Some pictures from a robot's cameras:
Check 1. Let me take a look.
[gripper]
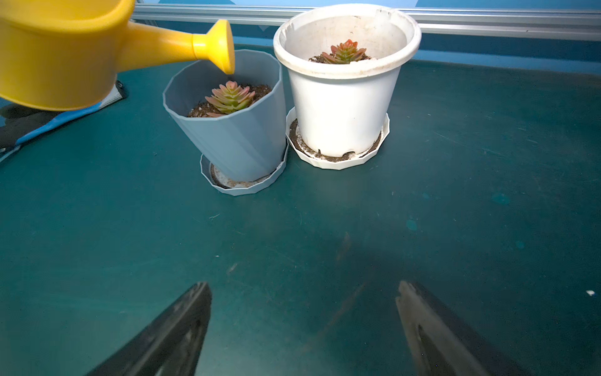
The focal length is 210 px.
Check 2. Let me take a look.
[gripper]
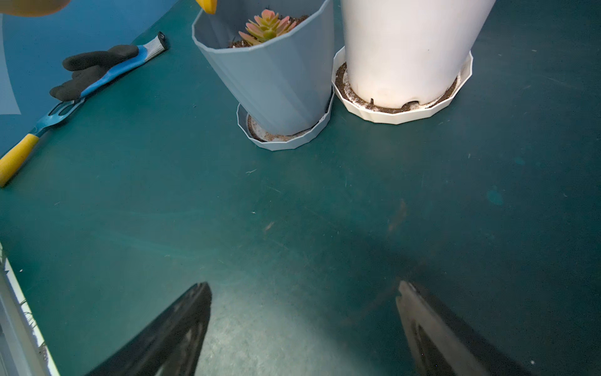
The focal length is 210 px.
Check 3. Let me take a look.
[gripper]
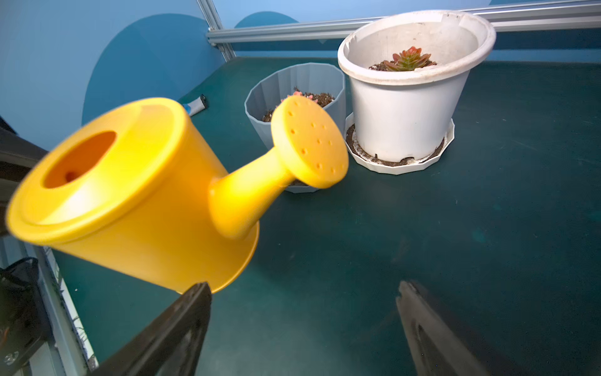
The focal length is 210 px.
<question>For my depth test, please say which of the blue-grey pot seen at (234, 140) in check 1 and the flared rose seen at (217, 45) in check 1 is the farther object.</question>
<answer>the blue-grey pot</answer>
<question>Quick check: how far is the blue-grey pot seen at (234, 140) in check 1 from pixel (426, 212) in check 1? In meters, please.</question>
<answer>~0.258 meters</answer>
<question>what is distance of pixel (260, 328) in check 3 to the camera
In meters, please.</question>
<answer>~0.243 meters</answer>
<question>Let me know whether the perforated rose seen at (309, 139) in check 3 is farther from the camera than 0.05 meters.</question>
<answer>yes</answer>
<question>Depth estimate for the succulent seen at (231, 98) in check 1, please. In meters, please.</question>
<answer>~0.275 meters</answer>
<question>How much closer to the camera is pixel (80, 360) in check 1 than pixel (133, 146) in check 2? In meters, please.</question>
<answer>0.144 meters</answer>
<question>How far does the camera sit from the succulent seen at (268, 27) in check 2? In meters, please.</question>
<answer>~0.224 meters</answer>
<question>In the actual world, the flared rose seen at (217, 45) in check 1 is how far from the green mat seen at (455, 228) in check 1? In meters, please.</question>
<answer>~0.325 meters</answer>
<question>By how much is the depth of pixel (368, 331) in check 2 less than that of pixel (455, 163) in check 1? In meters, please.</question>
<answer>0.142 meters</answer>
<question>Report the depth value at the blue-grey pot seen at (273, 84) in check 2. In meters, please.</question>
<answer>~0.203 meters</answer>
